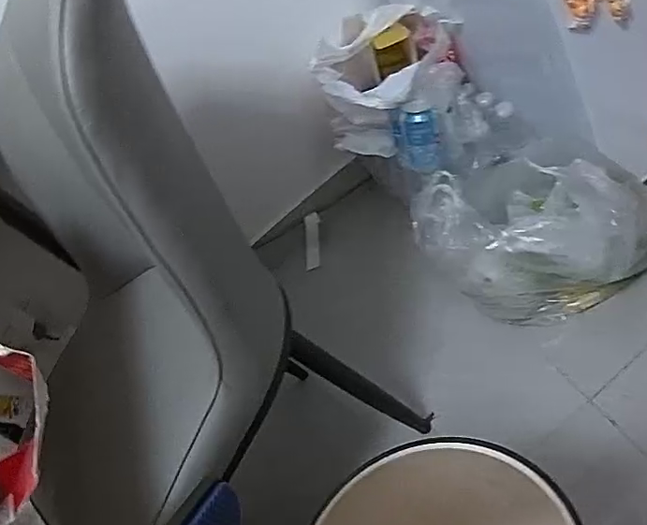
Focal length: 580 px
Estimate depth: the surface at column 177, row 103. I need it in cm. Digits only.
114.8
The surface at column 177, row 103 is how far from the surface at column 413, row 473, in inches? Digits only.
37.1
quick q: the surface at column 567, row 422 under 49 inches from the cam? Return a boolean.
True
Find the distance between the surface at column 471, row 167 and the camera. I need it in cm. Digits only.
92.9
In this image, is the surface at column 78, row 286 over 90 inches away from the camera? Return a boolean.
False
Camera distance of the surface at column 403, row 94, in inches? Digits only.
35.7
